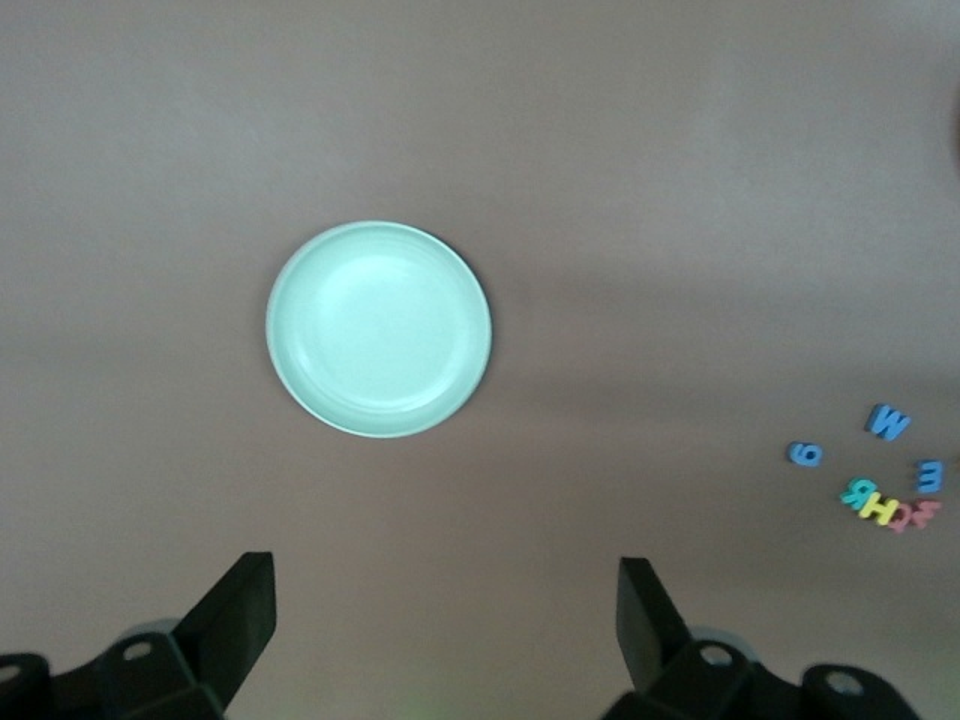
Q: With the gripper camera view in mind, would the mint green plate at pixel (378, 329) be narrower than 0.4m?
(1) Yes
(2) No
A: 1
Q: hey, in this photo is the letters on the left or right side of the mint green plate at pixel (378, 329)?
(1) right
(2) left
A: 1
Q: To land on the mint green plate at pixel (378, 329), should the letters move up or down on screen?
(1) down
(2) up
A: 2
